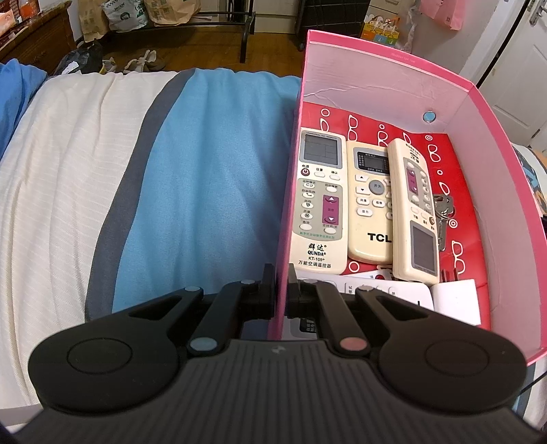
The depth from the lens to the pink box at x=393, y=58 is 21 cm.
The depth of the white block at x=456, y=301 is 16 cm.
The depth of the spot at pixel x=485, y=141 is 20 cm.
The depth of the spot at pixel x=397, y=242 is 18 cm.
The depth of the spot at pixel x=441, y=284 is 17 cm.
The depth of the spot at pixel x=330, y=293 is 9 cm.
